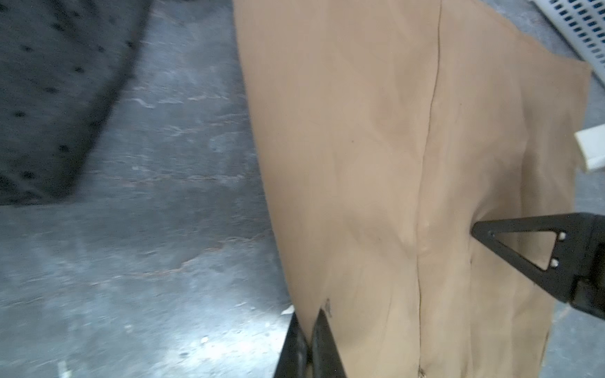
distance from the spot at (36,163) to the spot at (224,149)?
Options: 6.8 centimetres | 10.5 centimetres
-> 10.5 centimetres
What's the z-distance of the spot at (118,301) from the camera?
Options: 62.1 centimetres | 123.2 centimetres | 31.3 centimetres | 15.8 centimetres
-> 15.8 centimetres
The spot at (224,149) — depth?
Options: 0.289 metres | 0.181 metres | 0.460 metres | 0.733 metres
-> 0.181 metres
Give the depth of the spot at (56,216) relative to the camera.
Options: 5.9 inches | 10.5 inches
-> 5.9 inches
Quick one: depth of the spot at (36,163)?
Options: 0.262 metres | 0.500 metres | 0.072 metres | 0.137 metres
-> 0.137 metres
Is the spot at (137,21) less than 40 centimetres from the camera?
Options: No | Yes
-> Yes
